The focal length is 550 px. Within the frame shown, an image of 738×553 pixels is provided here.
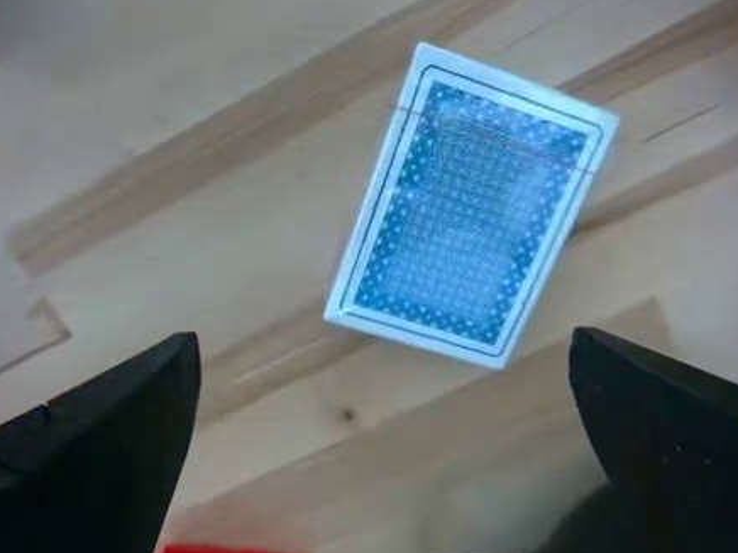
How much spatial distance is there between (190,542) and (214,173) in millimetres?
160

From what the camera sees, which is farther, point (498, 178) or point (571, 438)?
point (571, 438)

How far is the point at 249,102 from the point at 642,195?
137 mm

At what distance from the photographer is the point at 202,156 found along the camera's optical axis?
180mm

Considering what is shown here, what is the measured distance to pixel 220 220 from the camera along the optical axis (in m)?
0.187

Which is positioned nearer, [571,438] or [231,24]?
[231,24]

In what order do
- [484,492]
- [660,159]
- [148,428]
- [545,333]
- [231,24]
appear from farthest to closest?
[484,492]
[545,333]
[660,159]
[231,24]
[148,428]

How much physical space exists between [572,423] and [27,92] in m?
0.230

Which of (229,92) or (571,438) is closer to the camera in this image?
(229,92)

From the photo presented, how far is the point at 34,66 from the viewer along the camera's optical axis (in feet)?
0.548

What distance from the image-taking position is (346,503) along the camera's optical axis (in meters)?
0.231

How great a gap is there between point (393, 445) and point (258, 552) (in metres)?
0.079

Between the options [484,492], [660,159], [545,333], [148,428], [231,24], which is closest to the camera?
[148,428]

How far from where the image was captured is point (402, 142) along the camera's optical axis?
174 mm

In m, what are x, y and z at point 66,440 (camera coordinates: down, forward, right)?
(0.019, 0.063, -0.036)

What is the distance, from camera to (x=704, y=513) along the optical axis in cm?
8.0

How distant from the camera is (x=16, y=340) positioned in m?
0.198

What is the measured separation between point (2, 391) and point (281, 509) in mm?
120

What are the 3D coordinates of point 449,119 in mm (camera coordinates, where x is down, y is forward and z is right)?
(-48, 169, 24)

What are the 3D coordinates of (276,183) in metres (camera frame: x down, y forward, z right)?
(-0.031, 0.184, -0.031)

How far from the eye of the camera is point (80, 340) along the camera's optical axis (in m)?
0.199

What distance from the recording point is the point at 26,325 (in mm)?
196

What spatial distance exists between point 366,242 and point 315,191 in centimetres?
2.6
